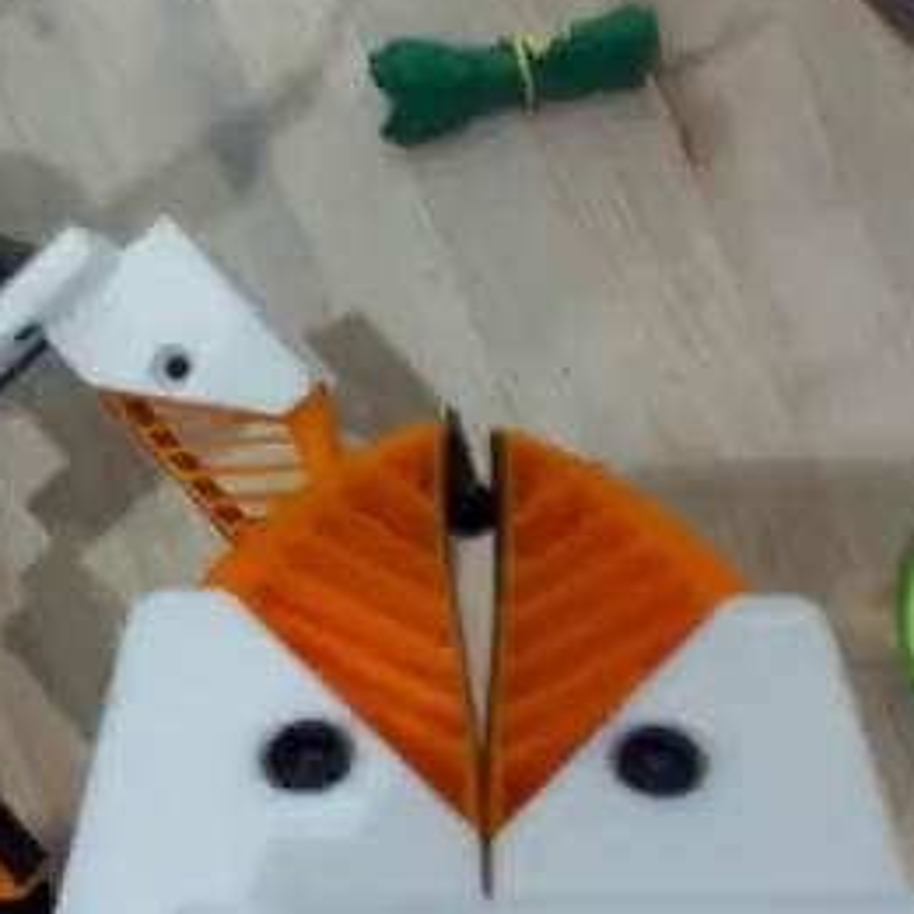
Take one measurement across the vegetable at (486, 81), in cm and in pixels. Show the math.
True size ≈ 9.5 cm
Edges: (383, 96), (656, 57)
Size in the image = √((656 - 383)² + (96 - 57)²) = 276 px
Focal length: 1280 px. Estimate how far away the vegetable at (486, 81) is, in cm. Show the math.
Depth = focal length · true size / size in the image = 1280 · 9.5 / 276 = 44.1 cm
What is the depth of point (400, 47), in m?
0.443
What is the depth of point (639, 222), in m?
0.454
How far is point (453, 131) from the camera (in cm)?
46.4
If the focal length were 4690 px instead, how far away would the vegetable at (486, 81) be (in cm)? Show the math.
Depth = focal length · true size / size in the image = 4690 · 9.5 / 276 = 161.4 cm
